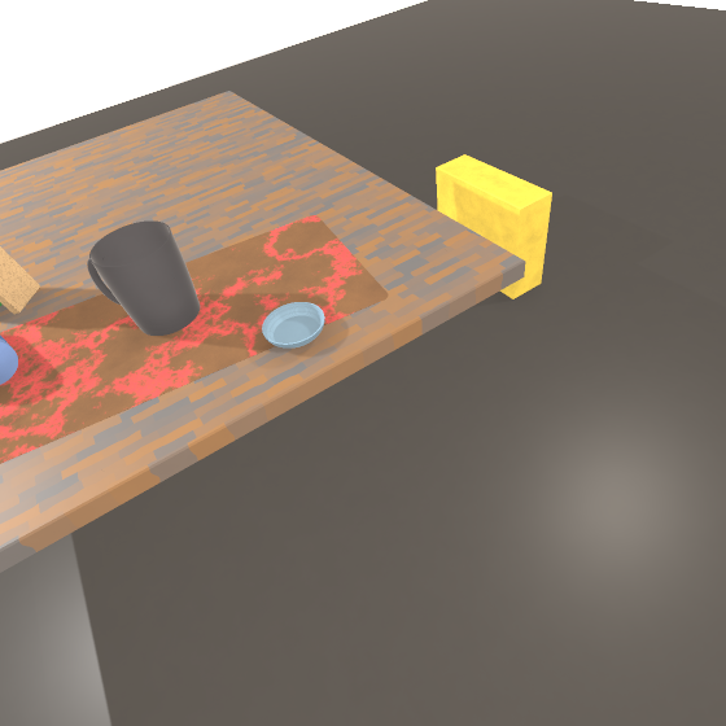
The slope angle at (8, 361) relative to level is 90 degrees.
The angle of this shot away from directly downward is 45 degrees.
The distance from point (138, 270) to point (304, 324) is 203 millimeters.
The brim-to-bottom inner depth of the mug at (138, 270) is 110 millimeters.
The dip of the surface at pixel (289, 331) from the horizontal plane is 0 degrees.
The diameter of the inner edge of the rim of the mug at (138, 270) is 97 millimeters.
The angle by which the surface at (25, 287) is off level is 77 degrees.
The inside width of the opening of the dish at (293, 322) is 74 millimeters.
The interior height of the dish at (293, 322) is 14 millimeters.
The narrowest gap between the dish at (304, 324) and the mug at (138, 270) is 112 millimeters.
